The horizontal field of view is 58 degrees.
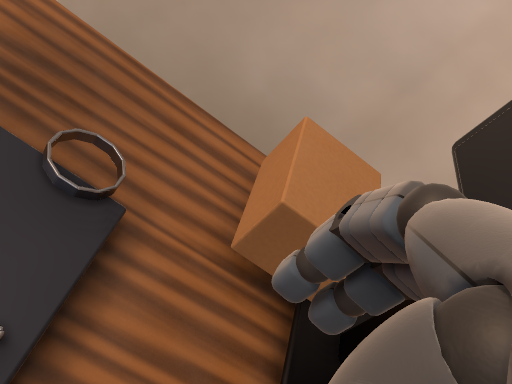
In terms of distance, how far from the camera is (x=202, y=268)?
1.604ft

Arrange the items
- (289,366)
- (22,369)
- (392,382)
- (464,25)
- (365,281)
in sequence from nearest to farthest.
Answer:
(392,382), (365,281), (22,369), (289,366), (464,25)

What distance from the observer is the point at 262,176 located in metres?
0.538

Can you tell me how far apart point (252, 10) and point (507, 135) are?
0.488 meters

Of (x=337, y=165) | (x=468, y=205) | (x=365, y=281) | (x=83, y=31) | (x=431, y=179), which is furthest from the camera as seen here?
(x=431, y=179)

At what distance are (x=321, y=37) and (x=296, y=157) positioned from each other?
1.341 ft

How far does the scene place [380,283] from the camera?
0.156 meters

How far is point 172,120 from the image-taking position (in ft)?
1.967

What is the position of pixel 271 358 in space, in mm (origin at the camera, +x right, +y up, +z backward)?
(16, -170, -474)

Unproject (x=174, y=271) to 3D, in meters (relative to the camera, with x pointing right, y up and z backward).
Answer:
(-0.082, -0.080, -0.466)

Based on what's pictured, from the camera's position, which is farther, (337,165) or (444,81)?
(444,81)

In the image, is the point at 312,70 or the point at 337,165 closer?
the point at 337,165

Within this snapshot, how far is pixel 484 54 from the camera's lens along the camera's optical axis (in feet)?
2.490

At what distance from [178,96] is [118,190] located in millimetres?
204

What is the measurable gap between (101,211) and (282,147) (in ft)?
0.726

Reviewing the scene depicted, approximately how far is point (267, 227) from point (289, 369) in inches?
5.39

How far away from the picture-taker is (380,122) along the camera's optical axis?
87.5cm

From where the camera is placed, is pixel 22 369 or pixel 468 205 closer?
pixel 468 205

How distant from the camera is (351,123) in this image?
2.918 feet

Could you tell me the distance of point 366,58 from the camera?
80.6 centimetres

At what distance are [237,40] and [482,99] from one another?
443 mm

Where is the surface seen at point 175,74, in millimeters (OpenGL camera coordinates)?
(-158, 231, -909)

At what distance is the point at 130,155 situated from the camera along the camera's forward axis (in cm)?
52.2
